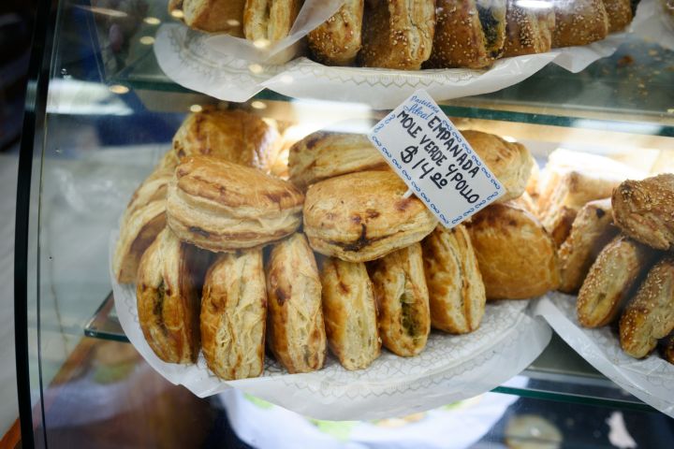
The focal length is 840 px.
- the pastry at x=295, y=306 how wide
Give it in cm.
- 4.6 centimetres
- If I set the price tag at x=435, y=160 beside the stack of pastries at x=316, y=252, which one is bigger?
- The stack of pastries is larger.
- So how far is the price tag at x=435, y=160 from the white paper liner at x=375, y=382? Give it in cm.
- Straight line: 20.7 centimetres.
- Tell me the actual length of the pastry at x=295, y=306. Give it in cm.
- Maybe 11.7 centimetres.
